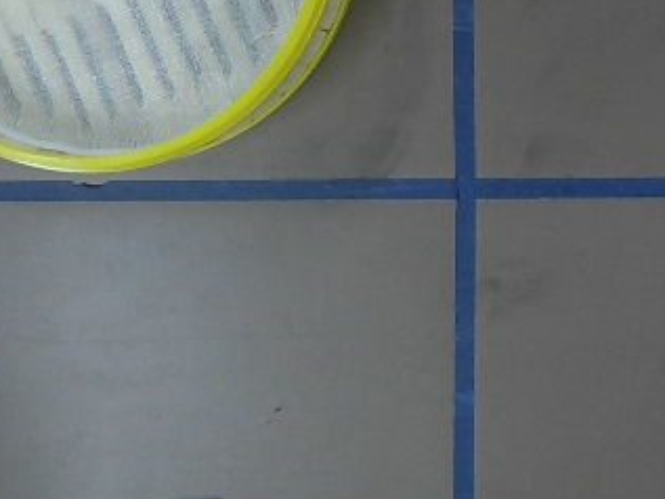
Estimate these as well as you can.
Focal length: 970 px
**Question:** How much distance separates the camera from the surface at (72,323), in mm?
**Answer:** 504 millimeters.

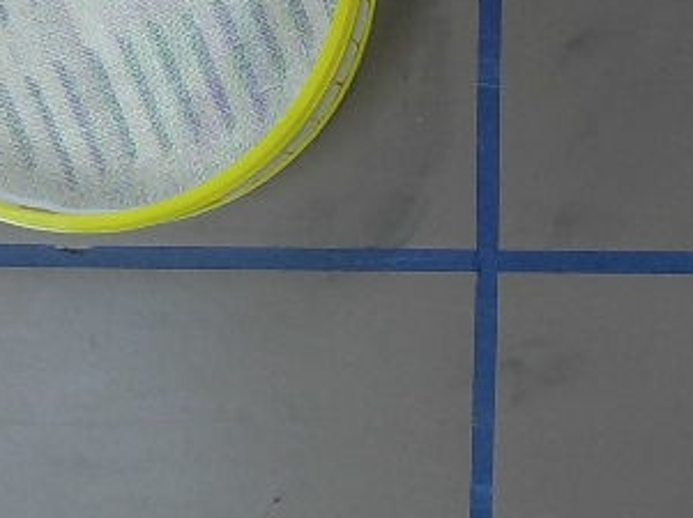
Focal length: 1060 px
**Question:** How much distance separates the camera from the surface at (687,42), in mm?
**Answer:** 450 millimeters.

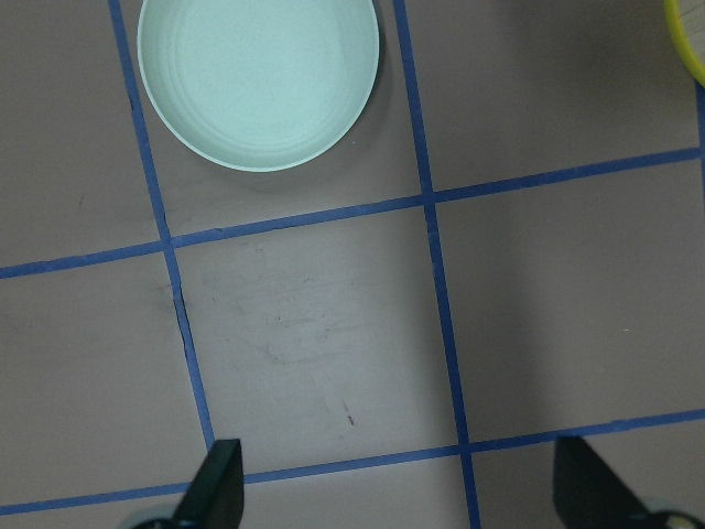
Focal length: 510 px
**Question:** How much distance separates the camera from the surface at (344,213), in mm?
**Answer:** 459 millimeters.

